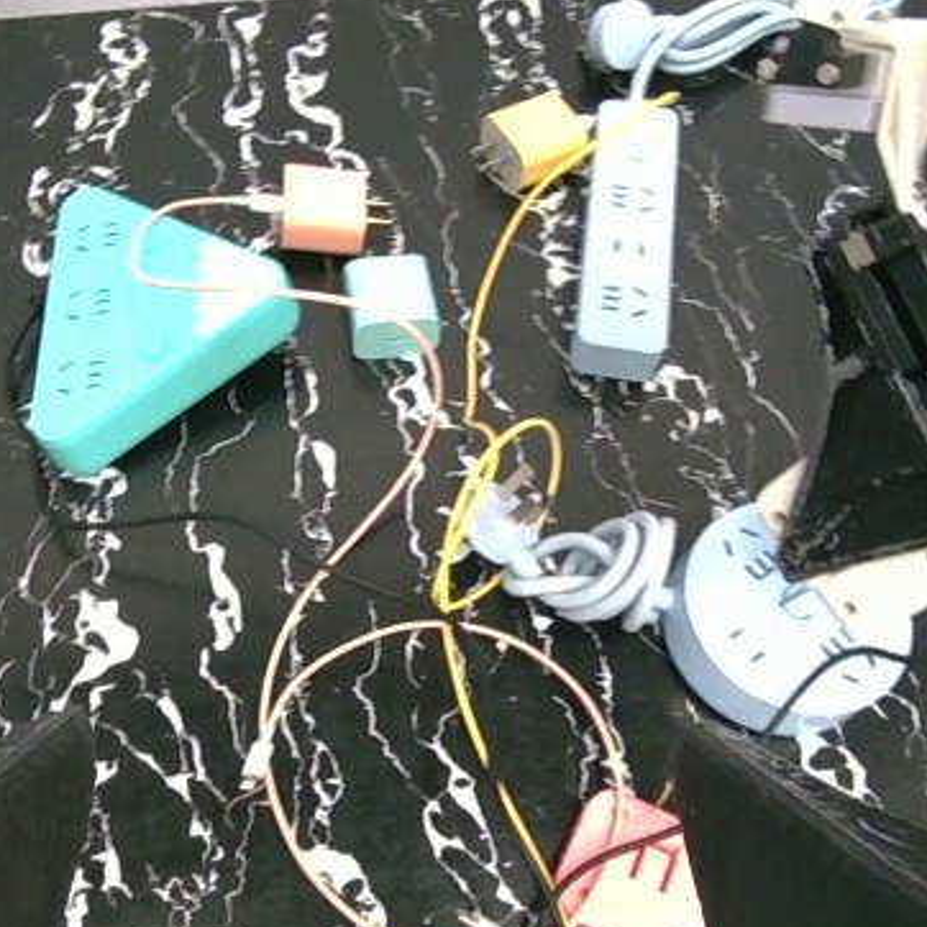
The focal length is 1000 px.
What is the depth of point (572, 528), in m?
0.468
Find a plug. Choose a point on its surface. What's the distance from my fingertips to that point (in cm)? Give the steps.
Where the fingertips would meet: at (387, 733), depth ≈ 14.9 cm
Plug: at (331, 216), depth ≈ 50.3 cm
Ahead = object depth - fingertip depth = 50.3 - 14.9 = 35.4 cm
Right of the fingertips ≈ -3.3 cm
Down from the fingertips ≈ -21.5 cm
Total distance = √(ahead² + right² + down²) = √(35.4² + (-3.3)² + (-21.5)²) = 41.5 cm
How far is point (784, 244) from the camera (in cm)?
55.0
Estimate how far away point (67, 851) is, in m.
0.136
